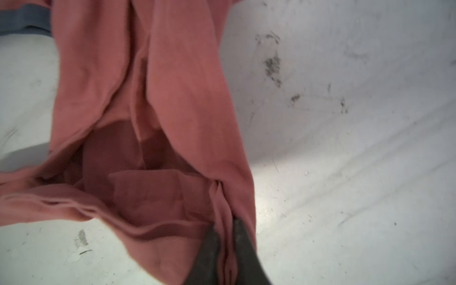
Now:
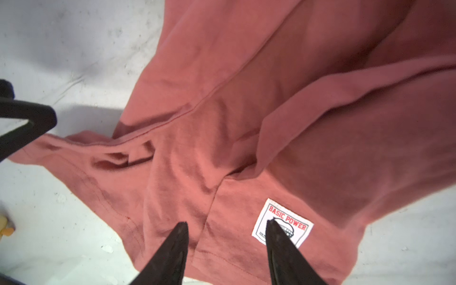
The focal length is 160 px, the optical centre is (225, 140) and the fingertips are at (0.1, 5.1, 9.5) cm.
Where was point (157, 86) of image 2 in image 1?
[68, 109]
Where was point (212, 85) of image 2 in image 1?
[106, 93]
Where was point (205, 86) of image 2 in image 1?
[103, 95]
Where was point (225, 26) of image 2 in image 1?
[100, 50]
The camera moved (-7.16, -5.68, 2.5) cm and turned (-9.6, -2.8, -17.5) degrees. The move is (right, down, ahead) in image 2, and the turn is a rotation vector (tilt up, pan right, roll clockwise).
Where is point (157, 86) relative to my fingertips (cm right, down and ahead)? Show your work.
Same point in image 1: (68, 109)
Lens distortion: small
Without the rotation = (68, 109) rotated by (9.6, 2.8, 17.5) degrees = (93, 35)
Parallax in x = 93 - 157 = -64 px
Pixels from centre = 93 - 225 = -132 px
Depth = (focal length * move right - pixels from centre * move ahead) / parallax = (160 * (-7.16) - (-132) * 2.5) / (-64) = (-1145.6 - (-330)) / (-64) = -815.6 / (-64) = 12.7 cm
Right of the camera: about -5.4 cm
Down from the camera: about -4.0 cm
Offset = (right, down, depth) - fingertips = (-5.4, -4.0, 12.7) - (0.1, 5.1, 9.5) = (-5.5, -9.1, 3.2) cm
Between the fingers? no
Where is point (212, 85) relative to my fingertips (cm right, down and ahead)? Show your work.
Same point in image 1: (106, 93)
Lens distortion: small
Without the rotation = (106, 93) rotated by (9.6, 2.8, 17.5) degrees = (133, 29)
Parallax in x = 133 - 212 = -79 px
Pixels from centre = 133 - 225 = -92 px
Depth = (focal length * move right - pixels from centre * move ahead) / parallax = (160 * (-7.16) - (-92) * 2.5) / (-79) = (-1145.6 - (-230)) / (-79) = -915.6 / (-79) = 11.6 cm
Right of the camera: about -0.9 cm
Down from the camera: about -3.7 cm
Offset = (right, down, depth) - fingertips = (-0.9, -3.7, 11.6) - (0.1, 5.1, 9.5) = (-1.0, -8.8, 2.1) cm
Between the fingers? no
